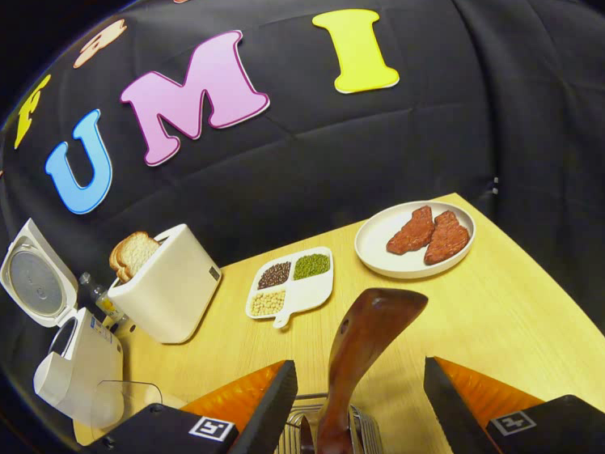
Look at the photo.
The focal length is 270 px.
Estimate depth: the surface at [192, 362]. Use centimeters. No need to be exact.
35 cm from the camera.

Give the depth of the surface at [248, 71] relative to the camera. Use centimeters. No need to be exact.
It's about 50 cm away.

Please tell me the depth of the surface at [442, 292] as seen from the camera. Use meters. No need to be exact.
The depth is 0.28 m.

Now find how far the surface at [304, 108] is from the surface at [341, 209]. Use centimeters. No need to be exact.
Best guess: 30 cm.

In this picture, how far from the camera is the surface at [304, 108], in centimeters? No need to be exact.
Looks like 55 cm.

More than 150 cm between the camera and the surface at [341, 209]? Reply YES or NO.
NO.

